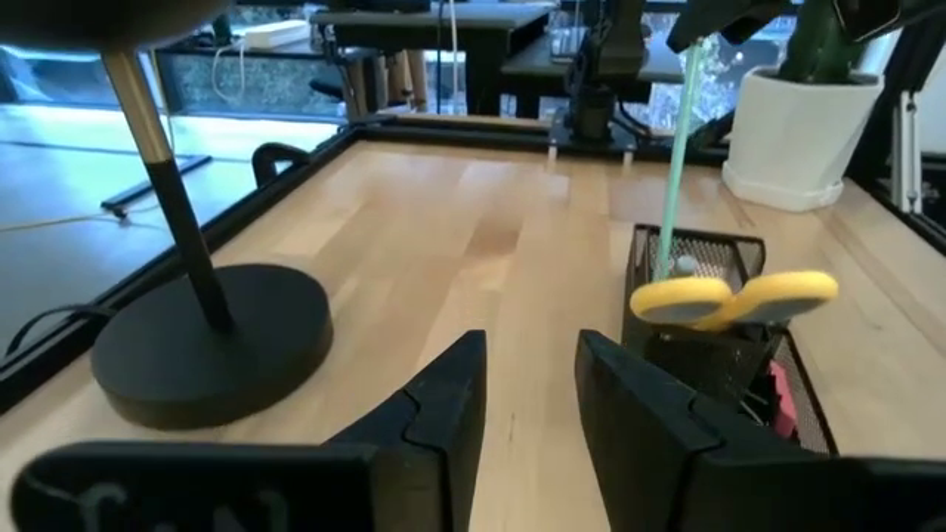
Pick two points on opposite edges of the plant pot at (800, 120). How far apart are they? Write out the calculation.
Real span ≈ 13.8 cm
Edges: (781, 209), (812, 85)
Apparent span = √((812 − 781)² + (209 − 85)²) = 128 px
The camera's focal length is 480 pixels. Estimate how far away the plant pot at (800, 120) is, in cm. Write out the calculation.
Depth = focal length × real span / apparent span = 480 × 13.8 / 128 = 51.8 cm
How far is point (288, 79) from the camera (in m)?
3.275
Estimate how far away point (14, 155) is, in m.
2.883
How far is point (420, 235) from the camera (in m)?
0.505
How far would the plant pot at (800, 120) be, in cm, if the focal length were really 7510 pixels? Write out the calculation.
Depth = focal length × real span / apparent span = 7510 × 13.8 / 128 = 809.7 cm
